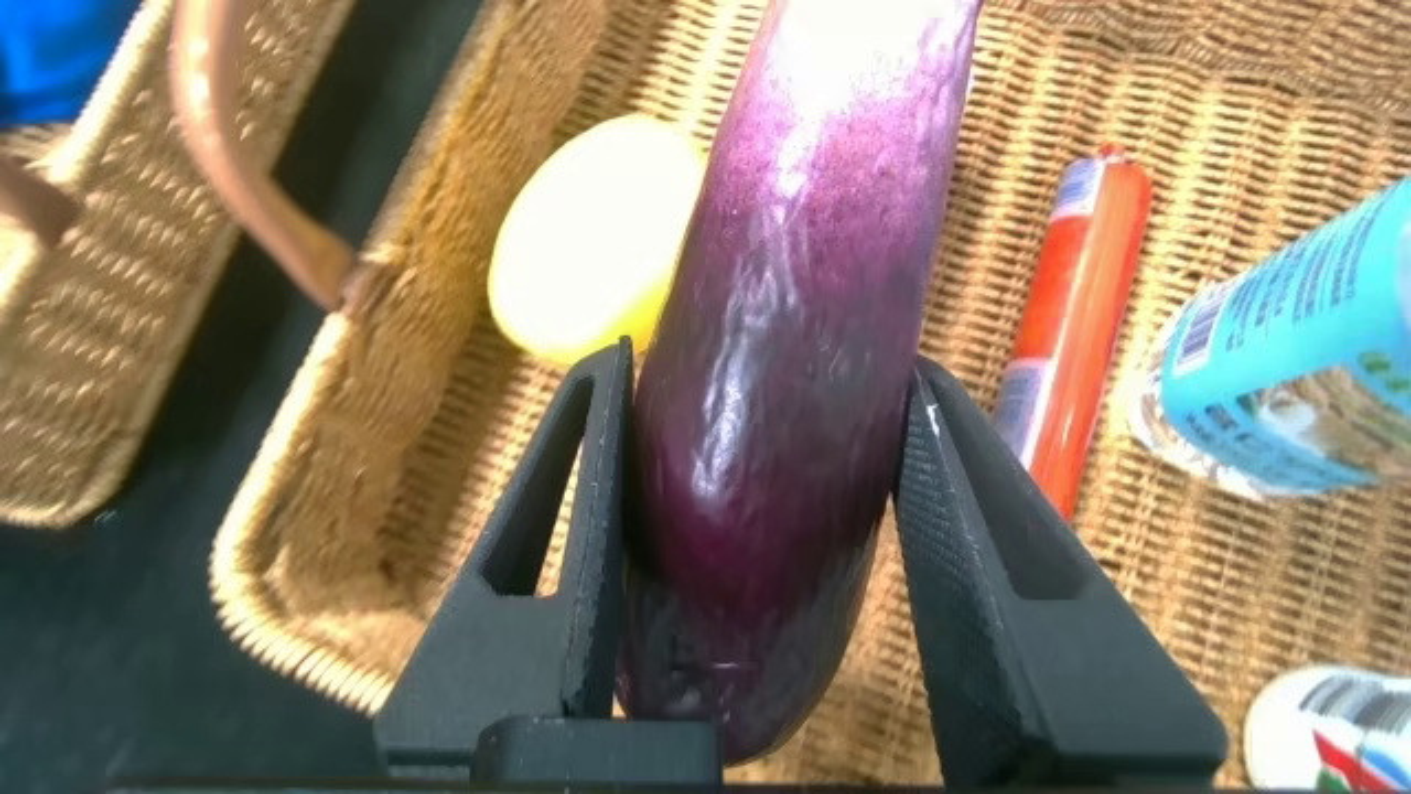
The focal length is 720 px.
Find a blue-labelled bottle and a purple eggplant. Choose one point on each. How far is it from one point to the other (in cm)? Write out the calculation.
Blue-labelled bottle: at (1304, 331), depth ≈ 15.9 cm
Purple eggplant: at (805, 331), depth ≈ 9.7 cm
Offset across the image ≈ 12.2 cm
Depth offset = 15.9 − 9.7 = 6.2 cm
Straight-line distance = √(offset across the image² + depth offset²) = √(12.2² + 6.2²) = 13.7 cm
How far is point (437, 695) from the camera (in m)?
0.069
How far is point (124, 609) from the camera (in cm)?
24.6
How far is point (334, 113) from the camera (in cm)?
28.1
